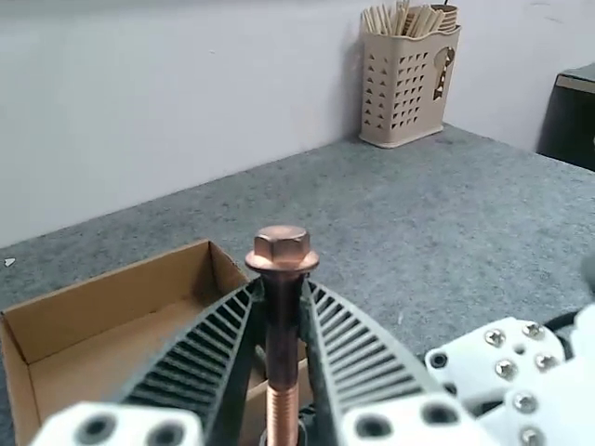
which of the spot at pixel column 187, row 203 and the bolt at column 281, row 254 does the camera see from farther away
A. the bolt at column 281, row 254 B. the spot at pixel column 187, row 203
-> B. the spot at pixel column 187, row 203
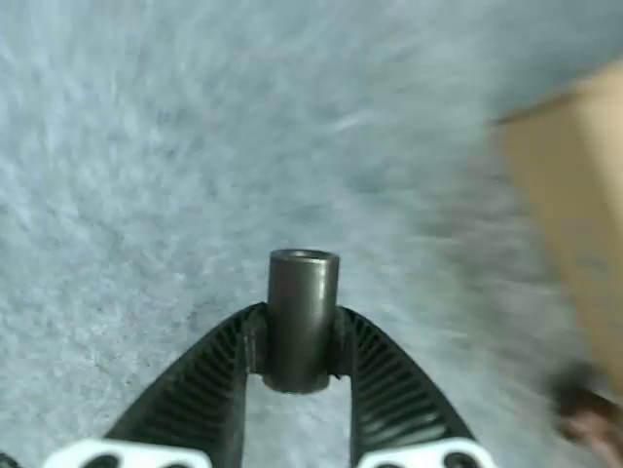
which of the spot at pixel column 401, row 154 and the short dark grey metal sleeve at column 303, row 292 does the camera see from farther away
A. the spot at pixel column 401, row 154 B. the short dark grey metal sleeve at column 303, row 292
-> A. the spot at pixel column 401, row 154
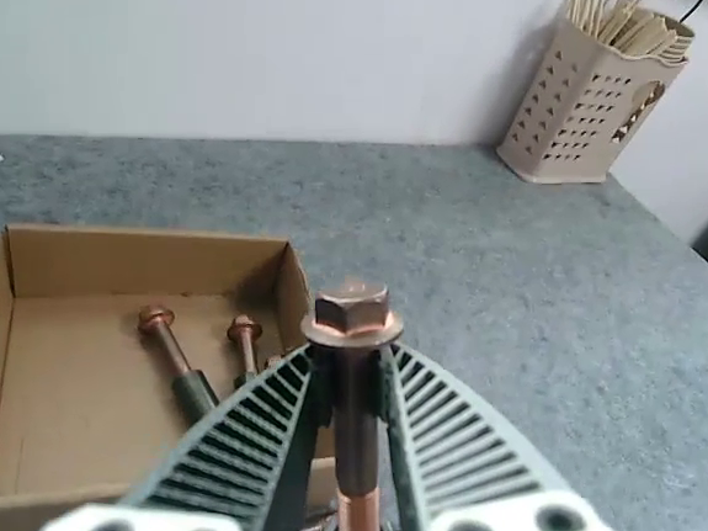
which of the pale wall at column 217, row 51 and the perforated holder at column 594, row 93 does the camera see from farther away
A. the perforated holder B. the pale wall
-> A. the perforated holder
